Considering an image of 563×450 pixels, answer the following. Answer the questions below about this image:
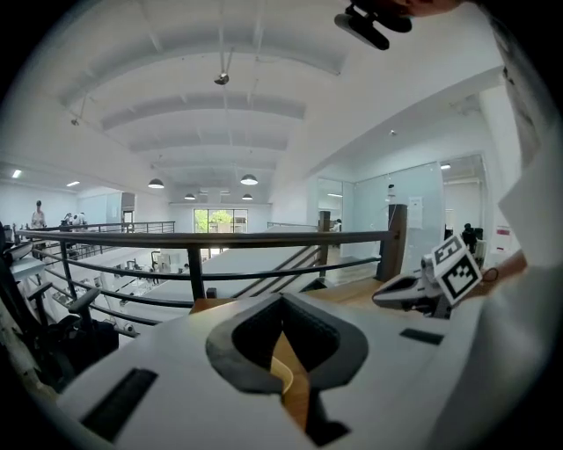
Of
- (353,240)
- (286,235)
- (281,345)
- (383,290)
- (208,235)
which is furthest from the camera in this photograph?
(353,240)

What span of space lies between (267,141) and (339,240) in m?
4.382

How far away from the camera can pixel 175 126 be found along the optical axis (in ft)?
8.472

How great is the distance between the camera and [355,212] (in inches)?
152.16

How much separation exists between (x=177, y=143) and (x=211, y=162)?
5.056 ft

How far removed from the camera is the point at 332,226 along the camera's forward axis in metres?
4.846

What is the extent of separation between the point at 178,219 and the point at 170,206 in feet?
2.248

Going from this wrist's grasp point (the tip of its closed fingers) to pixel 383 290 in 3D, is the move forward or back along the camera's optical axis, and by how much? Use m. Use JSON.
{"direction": "forward", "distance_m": 0.107}

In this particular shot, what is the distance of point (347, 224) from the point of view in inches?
153.28

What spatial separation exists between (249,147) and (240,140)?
0.375 meters

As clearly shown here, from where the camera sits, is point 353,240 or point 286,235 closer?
point 286,235

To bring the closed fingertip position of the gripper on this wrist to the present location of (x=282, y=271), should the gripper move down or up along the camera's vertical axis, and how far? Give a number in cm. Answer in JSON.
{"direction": "down", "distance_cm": 20.8}

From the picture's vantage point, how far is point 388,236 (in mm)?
977

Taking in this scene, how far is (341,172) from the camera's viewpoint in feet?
11.919

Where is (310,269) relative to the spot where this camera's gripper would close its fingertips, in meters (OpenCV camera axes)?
(0.183, 0.214, 0.699)

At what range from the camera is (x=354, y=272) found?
290.5 centimetres

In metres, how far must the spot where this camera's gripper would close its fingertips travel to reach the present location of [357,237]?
0.910

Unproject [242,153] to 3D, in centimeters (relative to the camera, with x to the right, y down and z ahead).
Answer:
(-141.1, -273.3, 439.9)

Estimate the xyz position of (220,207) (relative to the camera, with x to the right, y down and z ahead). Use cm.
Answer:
(-254.5, -83.0, 527.1)

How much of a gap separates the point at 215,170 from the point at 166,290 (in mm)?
4765

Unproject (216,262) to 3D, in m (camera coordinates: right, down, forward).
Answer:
(-1.093, 0.599, 2.102)

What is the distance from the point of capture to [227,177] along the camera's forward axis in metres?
5.303

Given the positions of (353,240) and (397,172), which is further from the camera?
(397,172)

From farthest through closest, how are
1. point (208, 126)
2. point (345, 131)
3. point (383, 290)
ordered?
point (208, 126), point (345, 131), point (383, 290)

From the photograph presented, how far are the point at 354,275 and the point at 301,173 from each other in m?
2.791

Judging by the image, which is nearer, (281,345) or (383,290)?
(383,290)

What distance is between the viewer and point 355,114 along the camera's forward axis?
1301mm
